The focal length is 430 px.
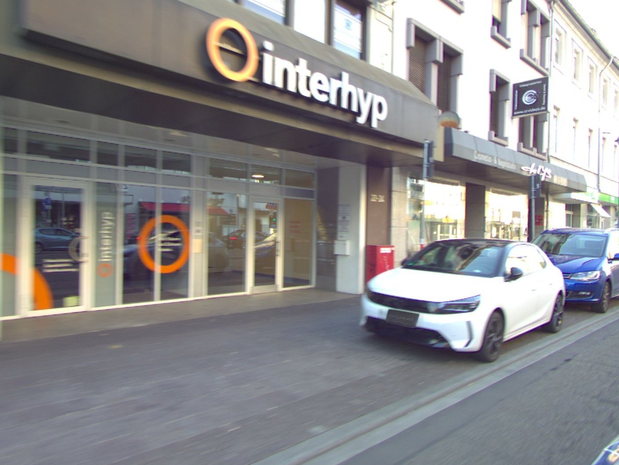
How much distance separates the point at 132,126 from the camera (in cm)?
671

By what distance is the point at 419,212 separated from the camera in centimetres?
1305

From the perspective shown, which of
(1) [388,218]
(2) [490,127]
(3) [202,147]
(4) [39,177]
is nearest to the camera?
(4) [39,177]

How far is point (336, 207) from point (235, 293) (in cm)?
328

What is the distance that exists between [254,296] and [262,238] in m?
4.82

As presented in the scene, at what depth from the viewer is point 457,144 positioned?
33.9ft

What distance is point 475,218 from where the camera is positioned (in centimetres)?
1534

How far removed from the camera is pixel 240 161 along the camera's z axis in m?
10.1

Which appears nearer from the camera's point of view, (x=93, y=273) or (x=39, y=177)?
(x=39, y=177)

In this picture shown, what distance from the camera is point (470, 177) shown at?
14.1m

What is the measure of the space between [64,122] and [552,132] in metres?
19.1

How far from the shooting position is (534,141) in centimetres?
1816

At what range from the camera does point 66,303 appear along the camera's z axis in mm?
6977

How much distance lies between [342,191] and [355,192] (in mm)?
383

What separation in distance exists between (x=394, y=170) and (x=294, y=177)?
2797mm

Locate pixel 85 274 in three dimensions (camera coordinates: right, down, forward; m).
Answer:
(-3.87, 0.69, 7.18)

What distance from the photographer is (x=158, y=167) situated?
26.5 feet

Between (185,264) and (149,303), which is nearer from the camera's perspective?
(149,303)

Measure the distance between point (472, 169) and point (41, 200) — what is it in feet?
44.8

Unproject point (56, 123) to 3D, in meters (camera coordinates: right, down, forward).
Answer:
(-4.14, -1.73, 6.77)

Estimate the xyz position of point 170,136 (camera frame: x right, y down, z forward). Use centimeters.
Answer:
(-243, -160, 739)

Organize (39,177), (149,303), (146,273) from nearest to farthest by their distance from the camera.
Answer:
(39,177) → (149,303) → (146,273)

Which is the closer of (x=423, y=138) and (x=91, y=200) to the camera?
(x=91, y=200)
